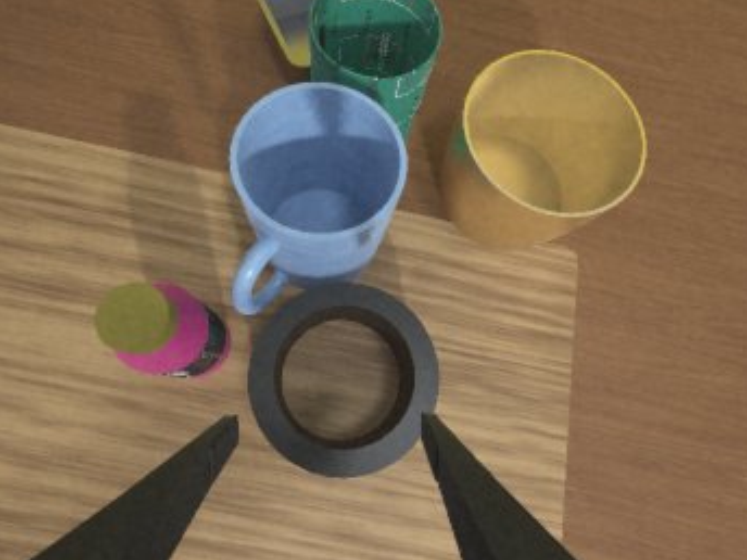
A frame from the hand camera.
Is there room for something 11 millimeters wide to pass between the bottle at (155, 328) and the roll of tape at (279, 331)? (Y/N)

Y

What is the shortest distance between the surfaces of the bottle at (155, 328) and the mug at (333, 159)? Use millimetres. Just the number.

15

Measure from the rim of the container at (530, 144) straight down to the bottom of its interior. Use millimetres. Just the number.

74

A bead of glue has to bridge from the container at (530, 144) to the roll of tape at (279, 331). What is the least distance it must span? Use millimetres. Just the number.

76

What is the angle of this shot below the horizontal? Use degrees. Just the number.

73

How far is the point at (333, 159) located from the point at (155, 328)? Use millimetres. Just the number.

146

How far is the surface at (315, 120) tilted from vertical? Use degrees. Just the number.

1

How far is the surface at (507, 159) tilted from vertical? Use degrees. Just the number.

90

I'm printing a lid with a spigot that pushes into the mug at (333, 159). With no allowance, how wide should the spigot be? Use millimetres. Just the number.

75

